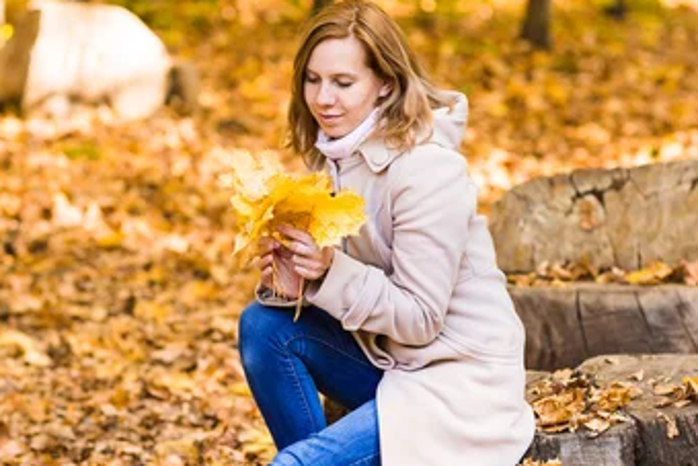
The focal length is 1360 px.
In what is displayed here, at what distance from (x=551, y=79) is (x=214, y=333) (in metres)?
6.21

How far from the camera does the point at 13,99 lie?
1072 cm

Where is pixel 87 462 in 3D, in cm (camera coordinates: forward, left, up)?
(531, 104, -91)

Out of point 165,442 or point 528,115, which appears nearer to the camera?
point 165,442

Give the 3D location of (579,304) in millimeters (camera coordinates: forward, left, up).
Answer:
(5222, -882, -275)

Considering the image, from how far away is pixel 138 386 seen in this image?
6.07m

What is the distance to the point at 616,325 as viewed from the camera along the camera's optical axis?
5.20m

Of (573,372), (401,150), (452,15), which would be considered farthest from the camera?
(452,15)

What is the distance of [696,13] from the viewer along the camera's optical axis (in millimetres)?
15630

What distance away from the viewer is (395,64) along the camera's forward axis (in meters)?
3.89

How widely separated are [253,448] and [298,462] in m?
1.55

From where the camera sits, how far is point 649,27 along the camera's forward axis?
46.9 feet

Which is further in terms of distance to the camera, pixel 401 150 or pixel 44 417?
pixel 44 417

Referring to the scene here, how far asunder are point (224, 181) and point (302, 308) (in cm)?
47

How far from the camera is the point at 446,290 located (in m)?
3.82

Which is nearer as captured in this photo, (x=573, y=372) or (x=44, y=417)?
(x=573, y=372)

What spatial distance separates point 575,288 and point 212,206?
12.5 feet

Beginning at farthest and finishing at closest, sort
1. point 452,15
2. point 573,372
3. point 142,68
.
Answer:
point 452,15 > point 142,68 > point 573,372

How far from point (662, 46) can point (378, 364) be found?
34.0 ft

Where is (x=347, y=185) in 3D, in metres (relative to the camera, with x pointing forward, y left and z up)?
(3.94, 0.00, 0.14)

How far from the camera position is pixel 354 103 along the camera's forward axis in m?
3.89

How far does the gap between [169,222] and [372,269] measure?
4.69m

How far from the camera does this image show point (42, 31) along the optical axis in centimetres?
1076
